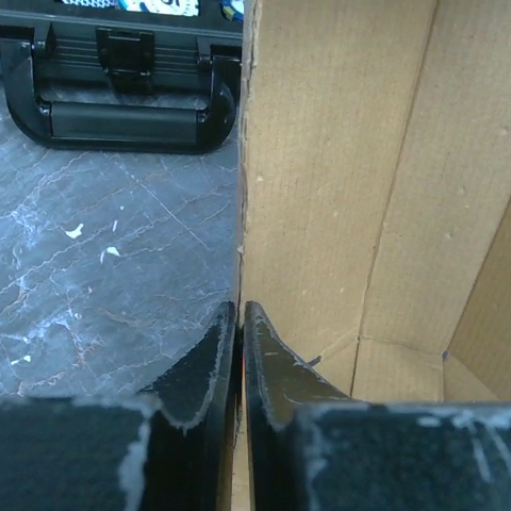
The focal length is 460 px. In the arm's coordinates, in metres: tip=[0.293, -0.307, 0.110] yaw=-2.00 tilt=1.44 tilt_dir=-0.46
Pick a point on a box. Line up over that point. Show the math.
Box: pixel (466, 128)
Going straight down, the gripper lands at: (210, 396)
Gap right in the image ≈ 0.106 m
Gap up in the image ≈ 0.098 m
Image right, in the arm's axes = (cos(yaw), sin(yaw)) = (cos(-2.00), sin(-2.00)) = (-0.416, -0.909)
Image up, in the arm's axes = (-sin(yaw), cos(yaw)) = (0.909, -0.416)
Move = gap right × image right + gap up × image up = 0.106 × (-0.416, -0.909) + 0.098 × (0.909, -0.416) = (0.045, -0.137) m
Target = tip + move = (0.293, -0.307) + (0.045, -0.137) = (0.338, -0.444) m
Distance to move = √(0.045² + (-0.137)²) = 0.144 m
Lined up before moving (within 0.02 m)? 0.144 ≥ 0.02, so no
